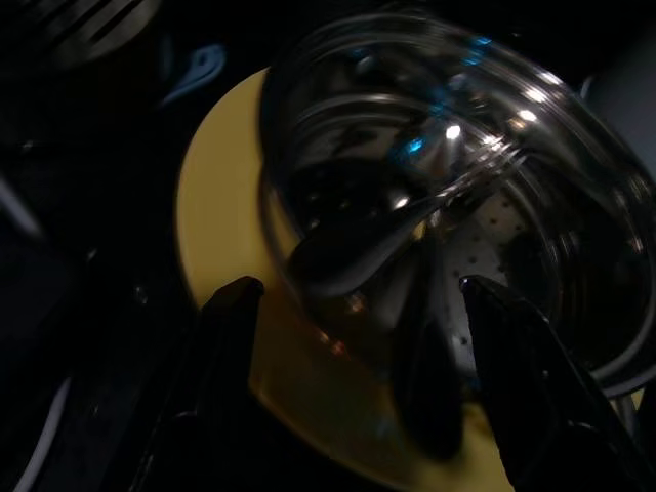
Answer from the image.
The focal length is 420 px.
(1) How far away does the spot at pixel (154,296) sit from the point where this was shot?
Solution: 15.1 centimeters
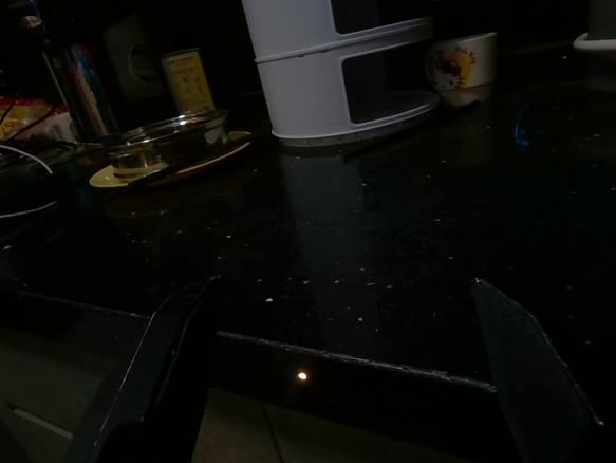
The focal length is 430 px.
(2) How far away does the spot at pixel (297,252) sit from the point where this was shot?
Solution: 27.8 centimeters
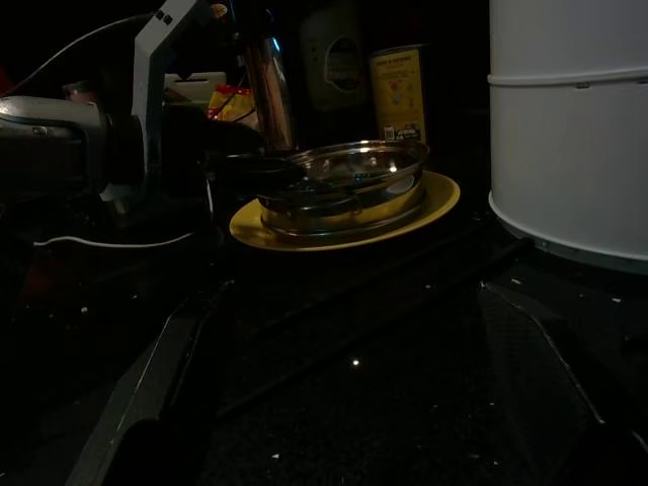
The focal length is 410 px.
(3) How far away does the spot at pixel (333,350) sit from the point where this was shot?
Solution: 21.8 centimeters
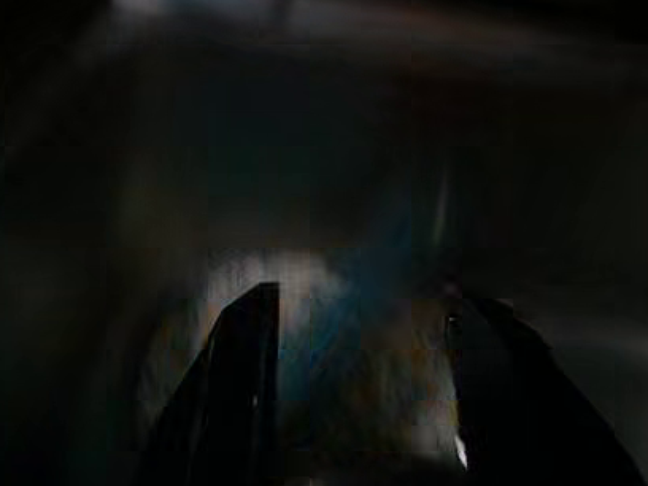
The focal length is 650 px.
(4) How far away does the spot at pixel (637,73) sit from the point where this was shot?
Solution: 36.0 centimeters
